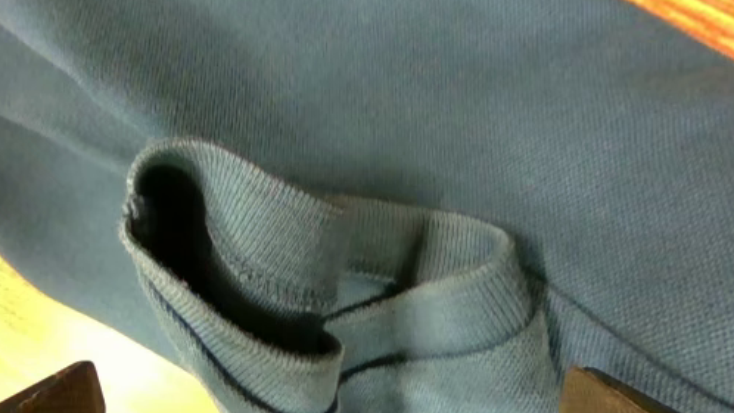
Prompt: Work out whether the surface at (8, 370) or the surface at (675, 397) is the more distant one.
Response: the surface at (8, 370)

Prompt: How far are the surface at (8, 370) and the surface at (257, 31) from each other in inches?
Response: 10.0 in

Prompt: Let me know whether the surface at (551, 47) is farther from the camera than 3 in.
Response: yes

Prompt: I want the depth gap: how far behind the surface at (572, 158) is the surface at (257, 31) in inches?
Response: 0.9 in

Prompt: Work out how far the surface at (572, 158) is from the surface at (551, 47). Use inches.
Response: 1.3 in

